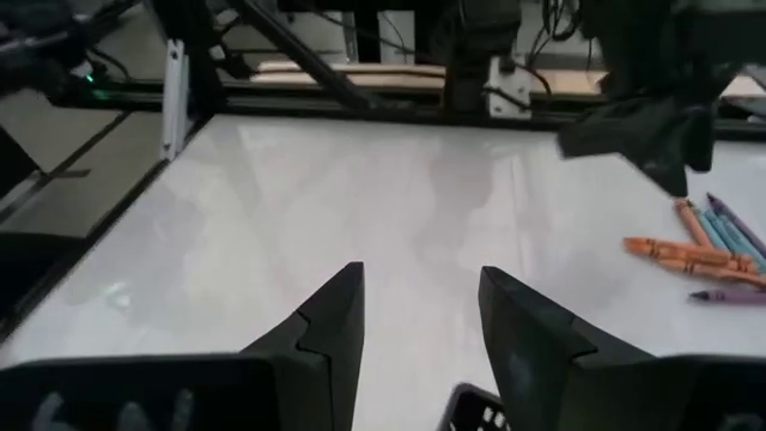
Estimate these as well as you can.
Is there more horizontal room between the pale teal-blue crayon at pixel (716, 240) and the right edge of the photo than between it and the left edge? Format: JSON
Answer: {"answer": "no"}
Would shoving the pale teal-blue crayon at pixel (716, 240) leftward bring it closer to the middle of the picture? Format: JSON
Answer: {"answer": "yes"}
Which answer, right or left, is the mistaken side of the gripper where the purple crayon at pixel (719, 207) sits in the camera view? Format: JSON
Answer: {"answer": "left"}
